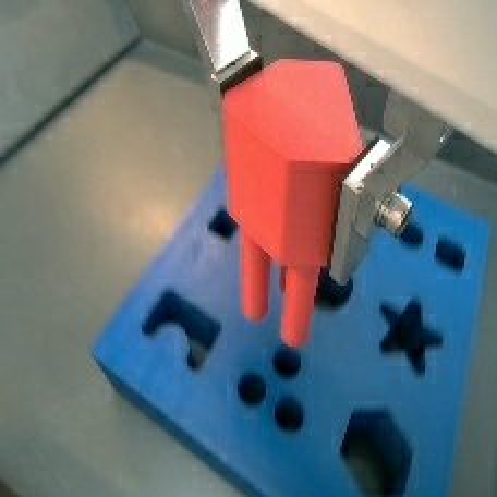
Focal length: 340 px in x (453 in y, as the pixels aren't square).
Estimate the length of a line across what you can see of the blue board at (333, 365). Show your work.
Actual span ~ 24.0 cm
Edge pixels: (106, 329), (465, 387)
Span in the image = sqrt((465 - 106)**2 + (387 - 329)**2) = 364 px
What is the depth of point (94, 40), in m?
0.444
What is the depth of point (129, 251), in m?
0.323
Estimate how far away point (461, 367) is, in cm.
22.5
